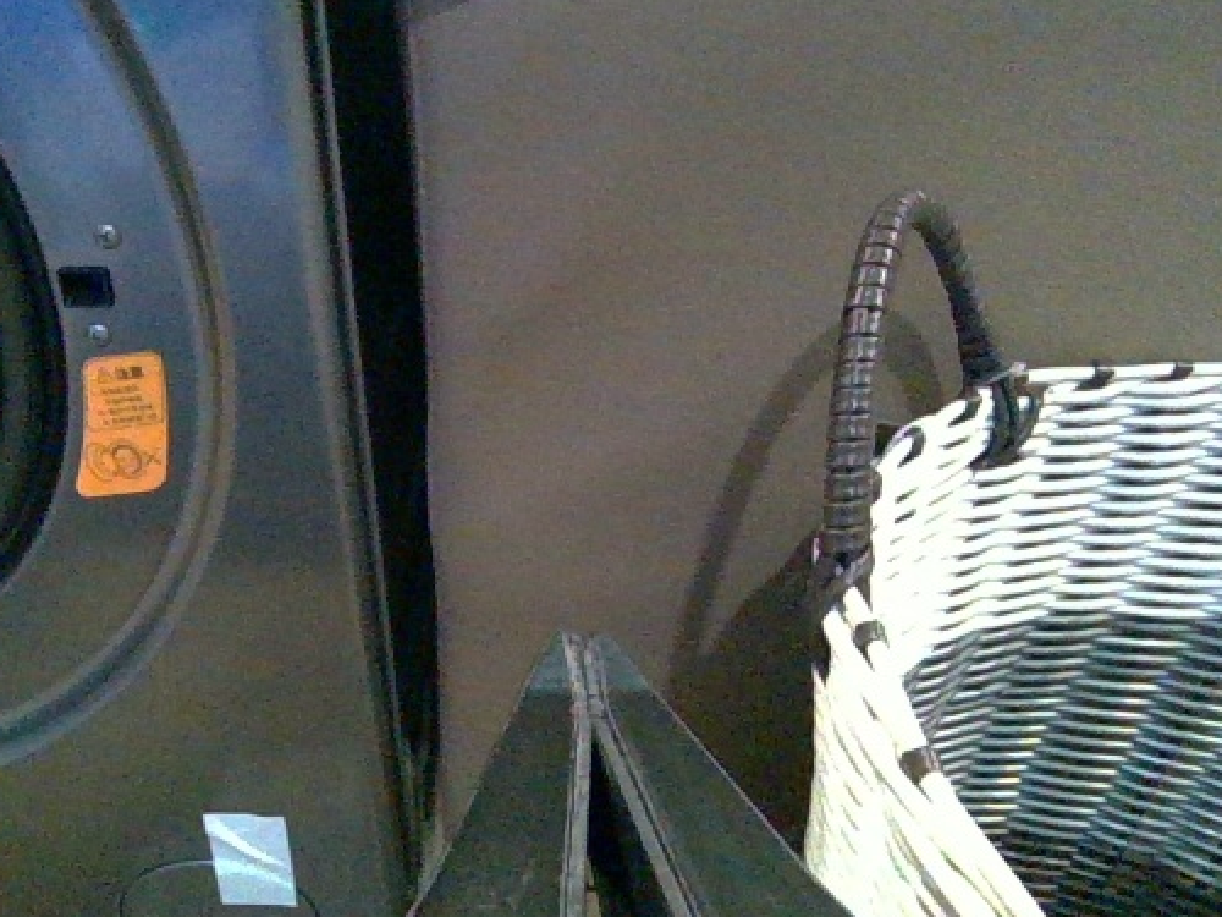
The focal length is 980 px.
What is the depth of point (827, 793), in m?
0.24
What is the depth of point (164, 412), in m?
0.37
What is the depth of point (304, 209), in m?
0.33
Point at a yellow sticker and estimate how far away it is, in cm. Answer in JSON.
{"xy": [125, 387], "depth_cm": 36.4}
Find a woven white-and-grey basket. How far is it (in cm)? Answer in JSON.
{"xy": [995, 522], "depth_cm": 36.9}
